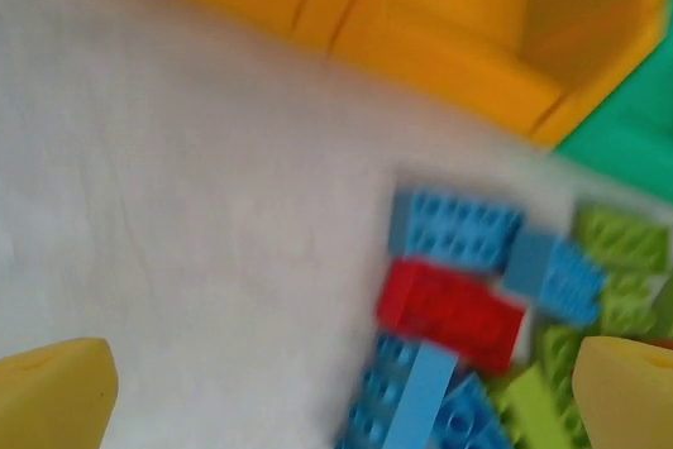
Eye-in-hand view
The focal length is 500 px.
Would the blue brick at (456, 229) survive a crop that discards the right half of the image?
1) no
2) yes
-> 1) no
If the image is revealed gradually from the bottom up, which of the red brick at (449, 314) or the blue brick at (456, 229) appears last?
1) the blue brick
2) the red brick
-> 1) the blue brick
